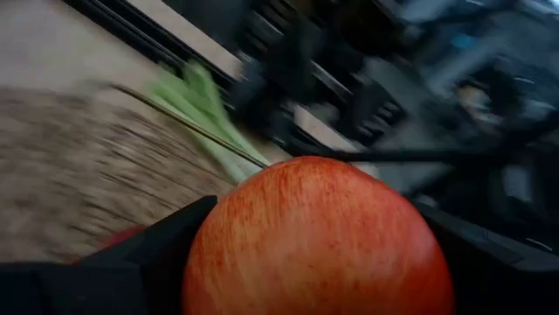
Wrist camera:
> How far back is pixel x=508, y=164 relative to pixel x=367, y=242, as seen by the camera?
41.4 centimetres.
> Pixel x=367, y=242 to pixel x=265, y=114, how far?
44.0 centimetres.
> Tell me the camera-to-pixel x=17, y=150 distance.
25.7 centimetres.
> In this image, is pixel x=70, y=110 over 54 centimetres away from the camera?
No.
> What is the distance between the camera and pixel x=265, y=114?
49.6 centimetres.
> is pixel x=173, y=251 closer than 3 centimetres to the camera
No.
